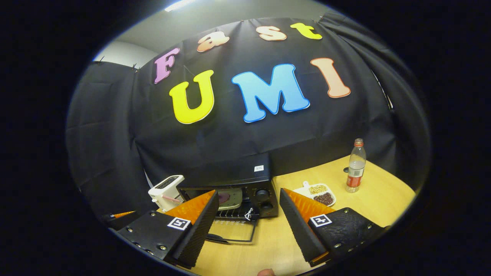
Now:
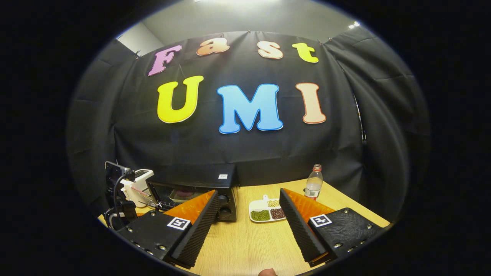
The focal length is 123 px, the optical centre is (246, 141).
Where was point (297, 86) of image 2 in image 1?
[312, 62]
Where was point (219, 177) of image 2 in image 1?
[255, 169]
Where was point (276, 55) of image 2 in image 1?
[280, 37]
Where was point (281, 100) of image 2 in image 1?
[301, 78]
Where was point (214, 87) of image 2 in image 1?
[227, 78]
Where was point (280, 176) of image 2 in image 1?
[318, 158]
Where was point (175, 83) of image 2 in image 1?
[186, 83]
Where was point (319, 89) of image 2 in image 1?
[335, 63]
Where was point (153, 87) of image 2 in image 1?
[163, 92]
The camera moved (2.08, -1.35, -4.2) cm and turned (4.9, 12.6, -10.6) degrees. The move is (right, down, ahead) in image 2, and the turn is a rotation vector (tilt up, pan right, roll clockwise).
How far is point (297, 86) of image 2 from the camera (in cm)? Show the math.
Match in image 1: (312, 62)
Lens distortion: too large to triangulate
Depth by eye: about 64.3 cm
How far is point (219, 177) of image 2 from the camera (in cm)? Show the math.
Match in image 1: (255, 169)
Lens distortion: too large to triangulate
Depth by eye: about 42.3 cm
